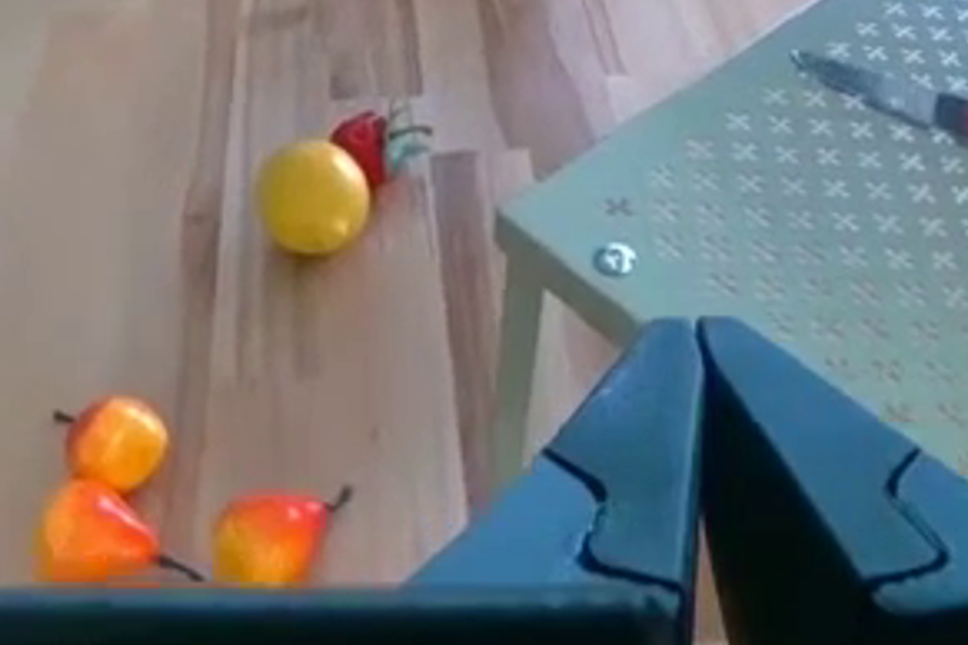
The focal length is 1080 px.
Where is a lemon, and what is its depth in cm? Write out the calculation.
Location: (314, 191)
Endpoints: (271, 157), (354, 239)
Apparent span = √((354 - 271)² + (239 - 157)²) = 117 px
Real span ≈ 4.6 cm
Depth = focal length × real span / apparent span = 1080 × 4.6 / 117 = 42.5 cm
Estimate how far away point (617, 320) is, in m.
0.242
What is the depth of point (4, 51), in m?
0.503
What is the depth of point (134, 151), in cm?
46.7
